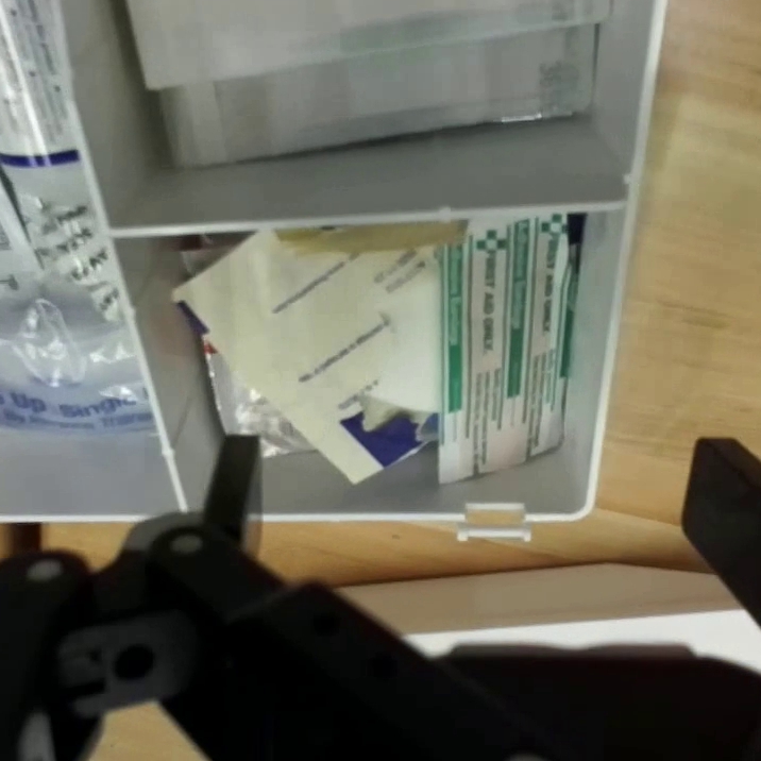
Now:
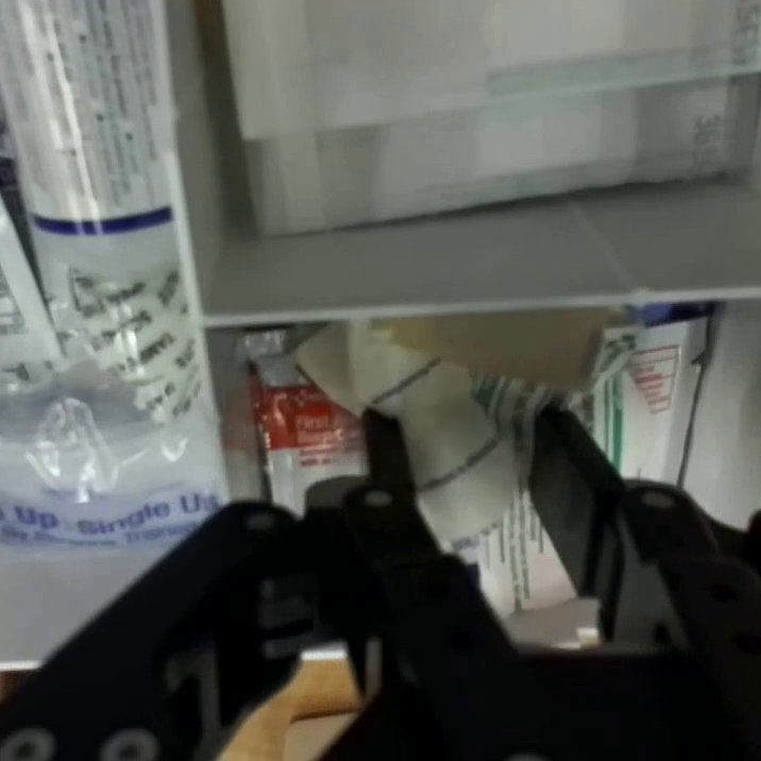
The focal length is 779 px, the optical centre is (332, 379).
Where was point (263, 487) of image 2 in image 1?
[205, 380]
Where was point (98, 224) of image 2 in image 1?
[46, 158]
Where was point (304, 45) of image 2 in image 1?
[190, 13]
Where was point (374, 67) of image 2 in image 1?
[247, 30]
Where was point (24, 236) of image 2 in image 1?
[0, 169]
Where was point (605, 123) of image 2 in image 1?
[454, 72]
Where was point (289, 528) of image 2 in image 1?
on the gripper
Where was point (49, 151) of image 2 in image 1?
out of view
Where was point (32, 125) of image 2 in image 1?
out of view
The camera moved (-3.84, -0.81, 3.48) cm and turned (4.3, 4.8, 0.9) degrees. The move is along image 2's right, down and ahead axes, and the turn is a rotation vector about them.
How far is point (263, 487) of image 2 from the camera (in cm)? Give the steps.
In image 1: (205, 380)
Lens distortion: small
Without the rotation = (205, 380) rotated by (-4.3, -4.8, -0.9) degrees = (137, 442)
Parallax in x = 137 - 263 = -126 px
Pixels from centre = 137 - 332 = -195 px
Depth = (focal length × move right - pixels from centre × move ahead) / parallax = (779 × (-3.84) - (-195) × 3.48) / (-126) = (-2991.36 - (-678.6)) / (-126) = -2312.76 / (-126) = 18.4 cm
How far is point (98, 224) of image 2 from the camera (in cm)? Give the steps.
In image 1: (46, 158)
Lens distortion: small
Without the rotation = (46, 158) rotated by (-4.3, -4.8, -0.9) degrees = (-28, 218)
Parallax in x = -28 - 98 = -126 px
Pixels from centre = -28 - 332 = -360 px
Depth = (focal length × move right - pixels from centre × move ahead) / parallax = (779 × (-3.84) - (-360) × 3.48) / (-126) = (-2991.36 - (-1252.8)) / (-126) = -1738.56 / (-126) = 13.8 cm
